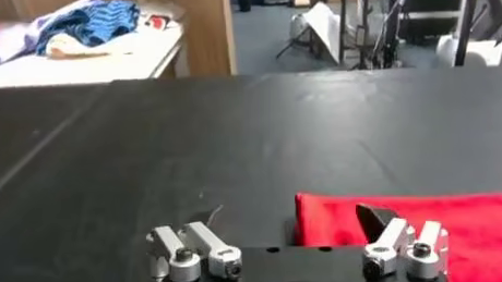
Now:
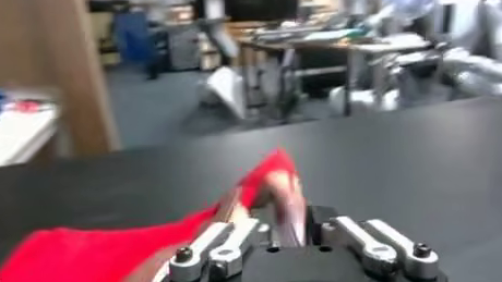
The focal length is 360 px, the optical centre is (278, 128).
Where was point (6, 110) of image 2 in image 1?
[141, 24]
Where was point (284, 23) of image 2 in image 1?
out of view
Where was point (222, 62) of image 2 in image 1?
out of view
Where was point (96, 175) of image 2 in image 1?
[253, 99]
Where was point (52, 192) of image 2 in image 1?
[212, 111]
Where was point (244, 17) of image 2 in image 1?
out of view
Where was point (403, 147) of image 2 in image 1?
out of view
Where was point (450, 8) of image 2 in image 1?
out of view
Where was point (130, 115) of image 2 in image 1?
hidden
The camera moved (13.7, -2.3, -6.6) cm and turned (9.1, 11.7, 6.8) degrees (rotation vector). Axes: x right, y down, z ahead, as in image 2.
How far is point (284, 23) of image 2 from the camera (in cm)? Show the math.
Same point in image 1: out of view, so can't triangulate
Depth by eye ≈ 414.7 cm
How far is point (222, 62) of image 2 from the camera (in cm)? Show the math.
Same point in image 1: out of view, so can't triangulate
Depth by eye ≈ 411.3 cm
